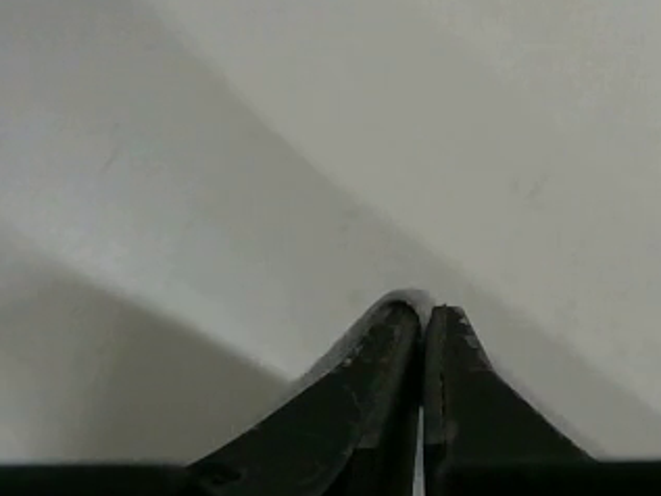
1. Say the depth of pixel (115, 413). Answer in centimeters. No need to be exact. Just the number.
22
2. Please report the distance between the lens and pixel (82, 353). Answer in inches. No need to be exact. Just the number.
9
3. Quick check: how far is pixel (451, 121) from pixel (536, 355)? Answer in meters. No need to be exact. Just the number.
0.10
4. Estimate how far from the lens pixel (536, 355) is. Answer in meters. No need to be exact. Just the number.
0.32
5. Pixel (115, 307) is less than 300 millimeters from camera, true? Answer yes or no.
Yes
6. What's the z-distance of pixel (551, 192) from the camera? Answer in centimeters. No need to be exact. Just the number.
33
